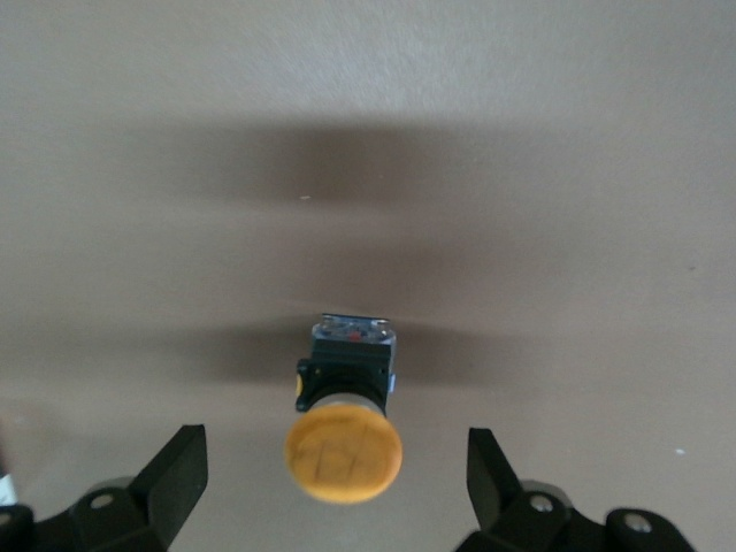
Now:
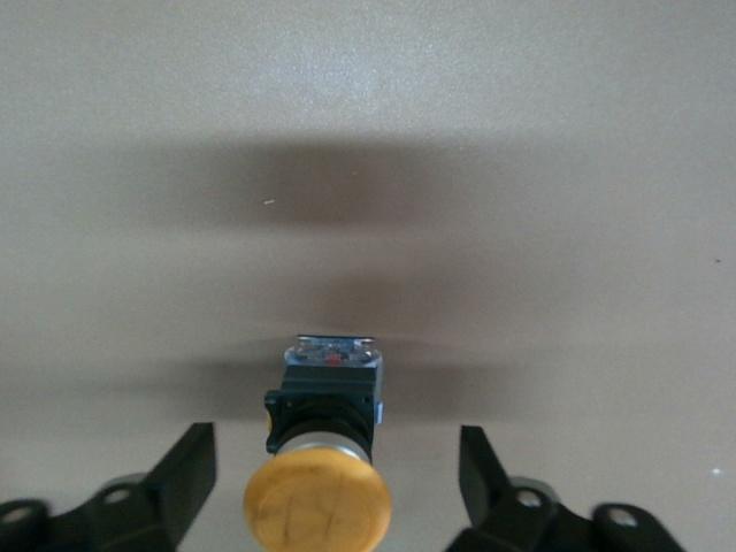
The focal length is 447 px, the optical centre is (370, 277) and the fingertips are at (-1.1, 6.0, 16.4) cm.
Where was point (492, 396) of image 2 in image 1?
[489, 374]
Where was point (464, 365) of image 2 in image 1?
[465, 345]
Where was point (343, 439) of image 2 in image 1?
[365, 400]
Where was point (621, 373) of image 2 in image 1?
[604, 360]
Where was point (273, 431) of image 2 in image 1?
[302, 393]
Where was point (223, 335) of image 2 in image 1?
[249, 308]
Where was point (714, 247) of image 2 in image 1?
[690, 256]
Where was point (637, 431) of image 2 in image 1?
[614, 413]
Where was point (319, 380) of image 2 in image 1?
[342, 352]
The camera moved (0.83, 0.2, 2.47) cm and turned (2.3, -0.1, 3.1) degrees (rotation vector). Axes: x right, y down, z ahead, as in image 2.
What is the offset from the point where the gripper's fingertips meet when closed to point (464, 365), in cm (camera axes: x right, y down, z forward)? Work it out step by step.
In image 1: (465, 345)
Lens distortion: small
With the camera's turn undone = (465, 345) rotated by (-2.3, 0.1, -3.1) degrees = (471, 358)
Disparity in x = 471 - 464 = 7 px, too small to triangulate
Estimated depth ≈ 18.8 cm
Right of the camera = (x - centre x) * depth / focal length = (464 - 370) * 18.8 / 447 = 4.0 cm
Down from the camera = (y - centre y) * depth / focal length = (365 - 277) * 18.8 / 447 = 3.7 cm
From the fingertips = (right, down, depth) - fingertips = (4.0, 3.7, 18.8) - (-1.1, 6.0, 16.4) = (5.1, -2.3, 2.4) cm
Would closing now pinch that exact spot? no
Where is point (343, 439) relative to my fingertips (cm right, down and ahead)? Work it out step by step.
In image 1: (365, 400)
Lens distortion: small
With the camera's turn undone = (365, 400) rotated by (-2.3, 0.1, -3.1) degrees = (373, 420)
Disparity in x = 373 - 343 = 30 px
Pixels from centre = 373 - 370 = 3 px
Depth = (focal length * move right - pixels from centre * move ahead) / disparity = (447 * 0.83 - 3 * 2.47) / 30 = (371.01 - 7.41) / 30 = 363.6 / 30 = 12.1 cm
Right of the camera = (x - centre x) * depth / focal length = (343 - 370) * 12.1 / 447 = -0.7 cm
Down from the camera = (y - centre y) * depth / focal length = (439 - 277) * 12.1 / 447 = 4.4 cm
From the fingertips = (right, down, depth) - fingertips = (-0.7, 4.4, 12.1) - (-1.1, 6.0, 16.4) = (0.4, -1.6, -4.3) cm
Would closing now pinch that exact spot? no
